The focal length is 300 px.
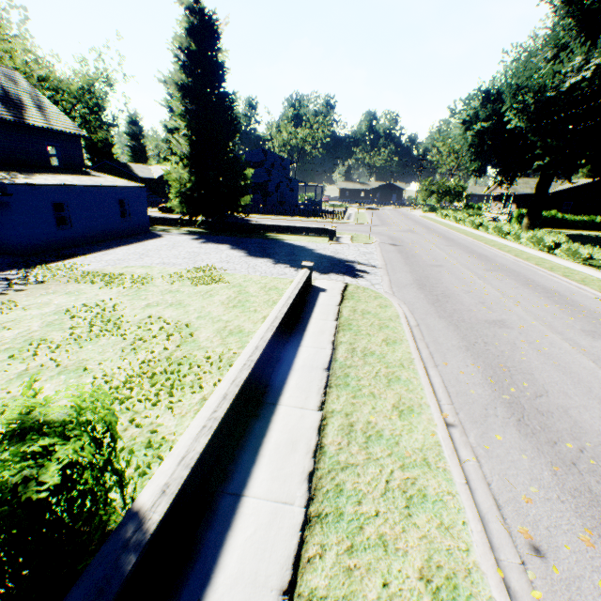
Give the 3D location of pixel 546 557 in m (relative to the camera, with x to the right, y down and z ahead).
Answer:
(2.80, 2.93, 3.43)

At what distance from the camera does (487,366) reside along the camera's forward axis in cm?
722

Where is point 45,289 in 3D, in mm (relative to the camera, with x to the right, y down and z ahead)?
(-9214, -390, 10859)

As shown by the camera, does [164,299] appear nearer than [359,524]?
No

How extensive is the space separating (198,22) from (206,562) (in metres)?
29.4

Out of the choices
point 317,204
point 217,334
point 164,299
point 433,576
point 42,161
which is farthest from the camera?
point 317,204

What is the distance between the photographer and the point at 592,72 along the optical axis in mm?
21734

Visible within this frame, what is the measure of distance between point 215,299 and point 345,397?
21.6ft

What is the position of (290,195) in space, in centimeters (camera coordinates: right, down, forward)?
(-152, -1612, 4625)

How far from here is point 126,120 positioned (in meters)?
62.2

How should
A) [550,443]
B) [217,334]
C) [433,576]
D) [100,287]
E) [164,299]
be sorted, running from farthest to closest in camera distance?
[100,287]
[164,299]
[217,334]
[550,443]
[433,576]

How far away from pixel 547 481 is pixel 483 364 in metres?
3.23

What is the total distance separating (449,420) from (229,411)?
392cm

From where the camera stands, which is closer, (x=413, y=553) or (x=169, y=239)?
(x=413, y=553)

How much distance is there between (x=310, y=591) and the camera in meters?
2.96

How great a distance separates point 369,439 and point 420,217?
52329mm

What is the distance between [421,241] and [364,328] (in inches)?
770

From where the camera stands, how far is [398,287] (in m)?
12.8

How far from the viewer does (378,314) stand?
9.75m

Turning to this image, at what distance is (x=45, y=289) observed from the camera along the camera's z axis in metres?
10.9

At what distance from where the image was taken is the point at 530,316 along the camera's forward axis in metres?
10.3

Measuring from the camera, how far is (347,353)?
731 centimetres

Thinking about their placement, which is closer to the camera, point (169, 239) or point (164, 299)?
point (164, 299)
